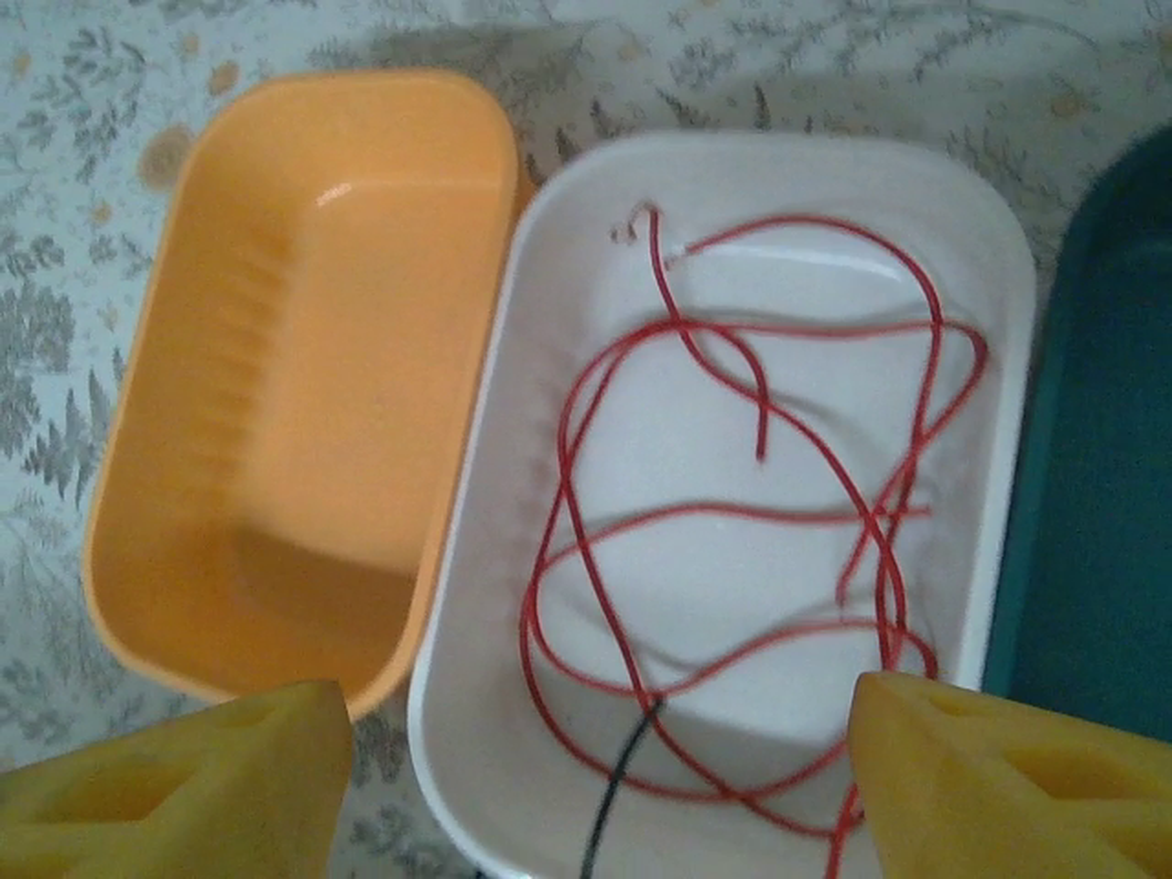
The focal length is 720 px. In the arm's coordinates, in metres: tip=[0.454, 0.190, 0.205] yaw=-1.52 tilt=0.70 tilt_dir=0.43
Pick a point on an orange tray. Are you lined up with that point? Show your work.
Orange tray: at (270, 513)
Spot straight below the gripper: (745, 626)
Offset right in the image ≈ -0.217 m
Offset up in the image ≈ 0.052 m
Image right, in the arm's axes = (cos(yaw), sin(yaw)) = (cos(-1.52), sin(-1.52)) = (0.051, -0.999)
Image up, in the arm's axes = (-sin(yaw), cos(yaw)) = (0.999, 0.051)
Move = offset right × image right + offset up × image up = -0.217 × (0.051, -0.999) + 0.052 × (0.999, 0.051) = (0.041, 0.219) m
Target = tip + move = (0.454, 0.190) + (0.041, 0.219) = (0.495, 0.409) m
Distance to move = √(0.041² + 0.219²) = 0.223 m
Lined up (within 0.02 m)? 0.223 ≥ 0.02, so no
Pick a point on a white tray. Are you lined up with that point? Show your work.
White tray: at (698, 585)
Spot straight below the gripper: (745, 626)
Offset right in the image ≈ -0.017 m
Offset up in the image ≈ 0.016 m
Image right, in the arm's axes = (cos(yaw), sin(yaw)) = (cos(-1.52), sin(-1.52)) = (0.051, -0.999)
Image up, in the arm's axes = (-sin(yaw), cos(yaw)) = (0.999, 0.051)
Move = offset right × image right + offset up × image up = -0.017 × (0.051, -0.999) + 0.016 × (0.999, 0.051) = (0.015, 0.018) m
Target = tip + move = (0.454, 0.190) + (0.015, 0.018) = (0.469, 0.208) m
Distance to move = √(0.015² + 0.018²) = 0.023 m
Lined up (within 0.02 m)? 0.023 ≥ 0.02, so no
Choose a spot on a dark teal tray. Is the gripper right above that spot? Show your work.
Dark teal tray: at (1081, 641)
Spot straight below the gripper: (745, 626)
Offset right in the image ≈ 0.109 m
Offset up in the image ≈ -0.006 m
Image right, in the arm's axes = (cos(yaw), sin(yaw)) = (cos(-1.52), sin(-1.52)) = (0.051, -0.999)
Image up, in the arm's axes = (-sin(yaw), cos(yaw)) = (0.999, 0.051)
Move = offset right × image right + offset up × image up = 0.109 × (0.051, -0.999) + (-0.006) × (0.999, 0.051) = (0.000, -0.109) m
Target = tip + move = (0.454, 0.190) + (0.000, -0.109) = (0.454, 0.081) m
Distance to move = √(0.000² + (-0.109)²) = 0.109 m
Lined up (within 0.02 m)? 0.109 ≥ 0.02, so no
